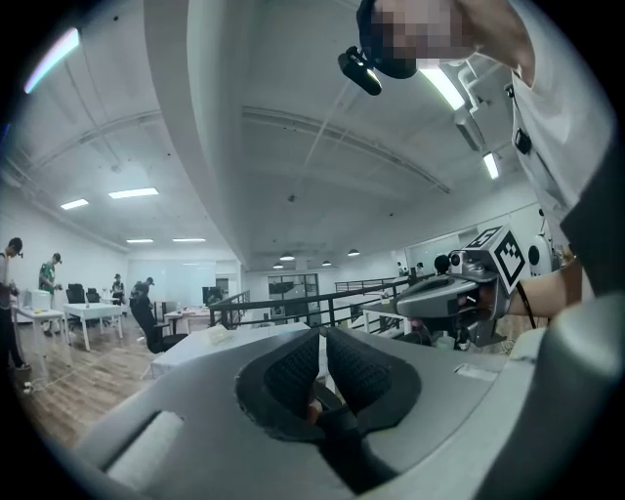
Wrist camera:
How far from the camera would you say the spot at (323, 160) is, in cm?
257
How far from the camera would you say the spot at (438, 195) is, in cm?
385
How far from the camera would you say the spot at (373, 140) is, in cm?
200
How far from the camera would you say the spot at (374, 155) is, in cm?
234
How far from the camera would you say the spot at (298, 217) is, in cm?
453
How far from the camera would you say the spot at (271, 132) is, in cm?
186
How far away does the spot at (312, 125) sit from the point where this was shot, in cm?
174
